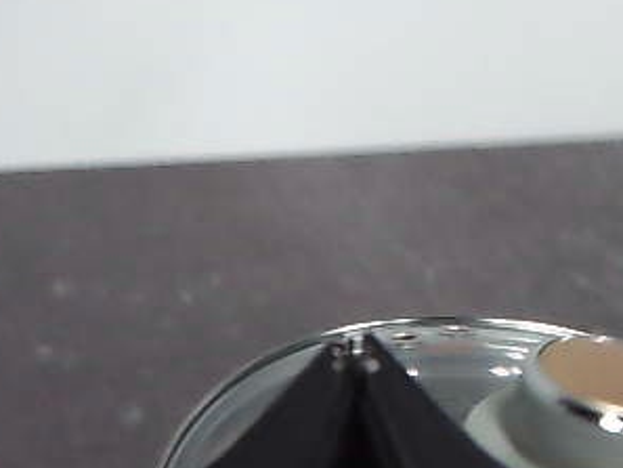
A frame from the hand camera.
what is distance of the knob at pixel <609, 389> to the camera
=> 24.6 centimeters
For the spot at <368, 206> and the lid at pixel <506, 403>, which is farther from the camera?
=> the spot at <368, 206>
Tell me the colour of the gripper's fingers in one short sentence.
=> The gripper's fingers are black.
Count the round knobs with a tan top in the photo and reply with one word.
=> One
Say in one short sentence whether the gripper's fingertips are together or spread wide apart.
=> The gripper's fingertips are together.
